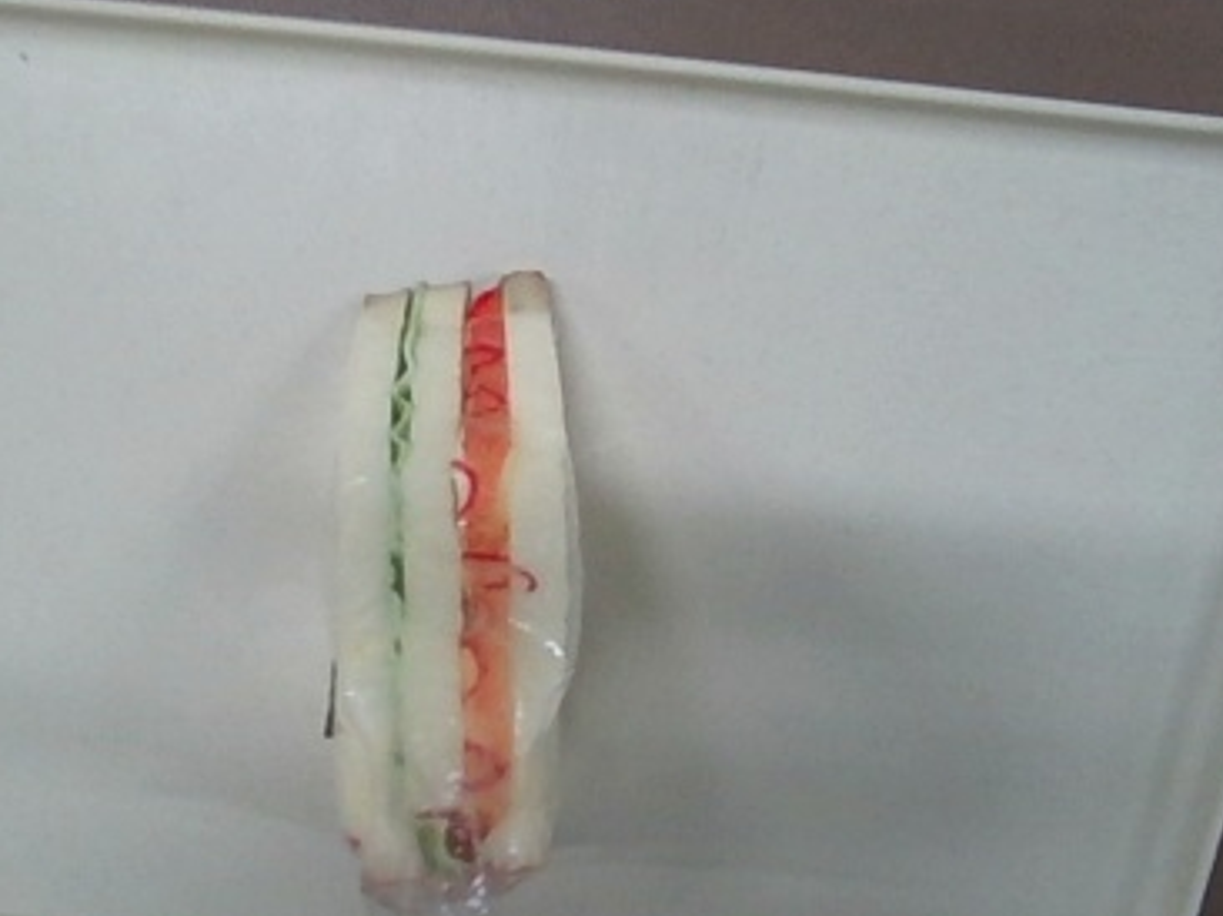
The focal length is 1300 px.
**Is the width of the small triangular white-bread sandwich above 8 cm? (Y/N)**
N

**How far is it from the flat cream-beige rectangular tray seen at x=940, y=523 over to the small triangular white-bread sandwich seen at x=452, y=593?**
around 13.1 cm

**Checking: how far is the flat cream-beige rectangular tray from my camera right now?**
around 32.4 cm

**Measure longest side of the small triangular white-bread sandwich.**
around 14.5 cm

